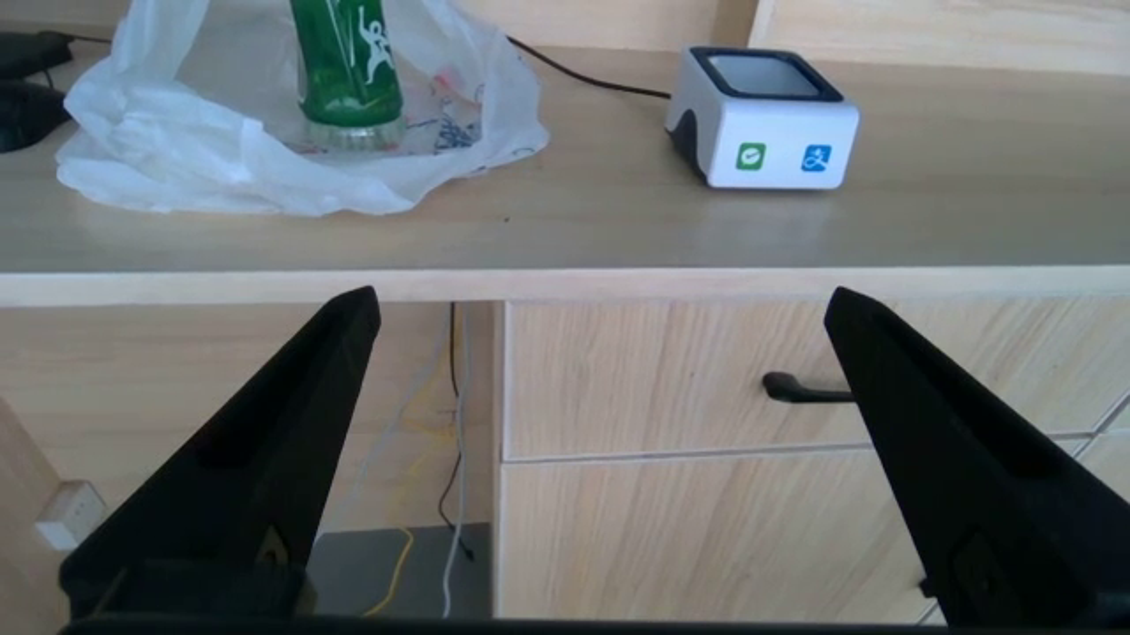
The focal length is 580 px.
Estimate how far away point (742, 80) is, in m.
0.395
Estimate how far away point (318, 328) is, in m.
0.105
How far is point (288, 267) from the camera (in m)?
0.284
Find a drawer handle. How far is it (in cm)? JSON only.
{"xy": [786, 390], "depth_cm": 36.7}
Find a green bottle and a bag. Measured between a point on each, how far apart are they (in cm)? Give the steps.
Green bottle: pixel (350, 85), depth: about 37.2 cm
Bag: pixel (189, 141), depth: about 26.1 cm
Gap in the image plane: about 7.9 cm
Depth gap = 37.2 - 26.1 = 11.1 cm
Total distance = sqrt(gap in the image plane^2 + depth gap^2) = sqrt(7.9^2 + 11.1^2) = 13.6 cm
